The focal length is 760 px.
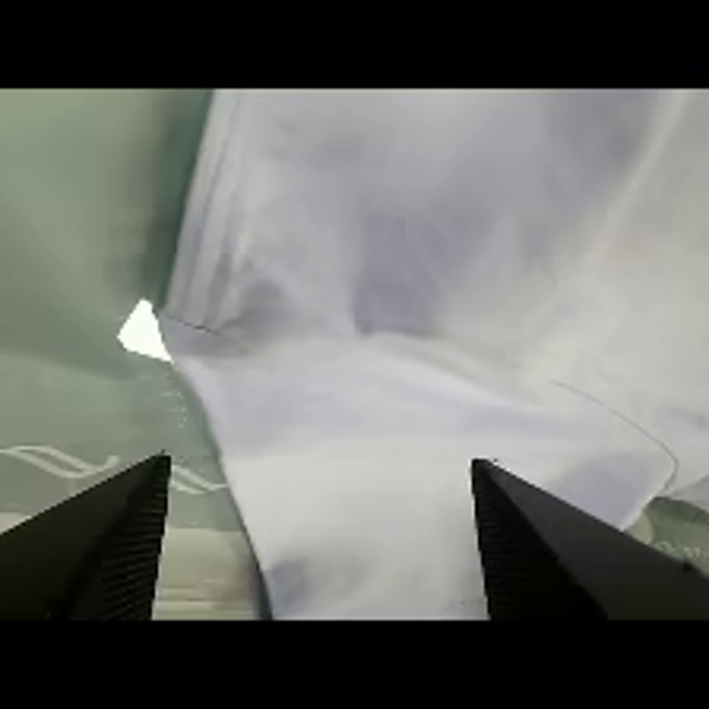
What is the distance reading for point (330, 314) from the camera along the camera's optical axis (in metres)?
0.186

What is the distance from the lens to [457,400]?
0.750 feet

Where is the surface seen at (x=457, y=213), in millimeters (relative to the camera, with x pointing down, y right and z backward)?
(-37, 30, -182)

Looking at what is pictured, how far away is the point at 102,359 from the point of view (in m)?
0.169

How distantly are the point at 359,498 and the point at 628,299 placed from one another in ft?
0.338

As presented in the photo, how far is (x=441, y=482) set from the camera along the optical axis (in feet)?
0.838

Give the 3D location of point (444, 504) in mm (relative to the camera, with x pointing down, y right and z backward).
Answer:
(48, 40, -265)

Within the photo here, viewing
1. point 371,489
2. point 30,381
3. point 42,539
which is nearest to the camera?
point 42,539

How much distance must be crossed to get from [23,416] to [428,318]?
0.102m

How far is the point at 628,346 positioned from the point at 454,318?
0.075 metres

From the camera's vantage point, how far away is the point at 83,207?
0.144 m

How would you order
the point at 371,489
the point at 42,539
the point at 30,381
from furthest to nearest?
1. the point at 371,489
2. the point at 30,381
3. the point at 42,539

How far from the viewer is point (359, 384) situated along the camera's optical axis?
20.7cm

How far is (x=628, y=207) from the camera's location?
0.204 metres

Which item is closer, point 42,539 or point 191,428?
point 42,539

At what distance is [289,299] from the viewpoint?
0.583 feet

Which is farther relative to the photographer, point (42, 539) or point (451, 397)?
point (451, 397)

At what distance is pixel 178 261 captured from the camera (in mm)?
159

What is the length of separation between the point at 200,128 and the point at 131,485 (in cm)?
7.4

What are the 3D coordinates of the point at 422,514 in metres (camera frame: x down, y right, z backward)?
(0.051, 0.032, -0.264)

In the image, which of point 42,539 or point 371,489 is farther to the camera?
point 371,489

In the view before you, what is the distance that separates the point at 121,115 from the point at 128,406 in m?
0.072

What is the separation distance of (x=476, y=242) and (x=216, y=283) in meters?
0.067
